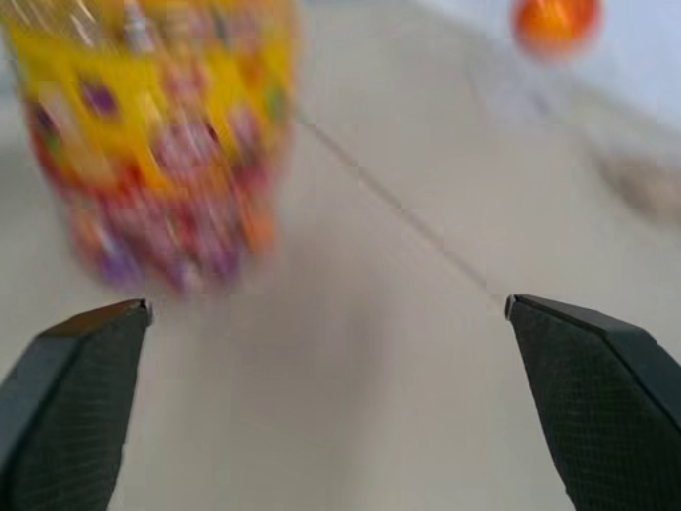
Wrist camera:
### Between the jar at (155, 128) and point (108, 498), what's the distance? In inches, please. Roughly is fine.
Approximately 6 inches.

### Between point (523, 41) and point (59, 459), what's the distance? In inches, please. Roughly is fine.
Approximately 21 inches.

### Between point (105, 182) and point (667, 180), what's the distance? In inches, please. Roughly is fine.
Approximately 18 inches.

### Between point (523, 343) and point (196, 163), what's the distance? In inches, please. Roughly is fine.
Approximately 6 inches.

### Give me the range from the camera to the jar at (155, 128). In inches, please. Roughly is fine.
Approximately 8 inches.

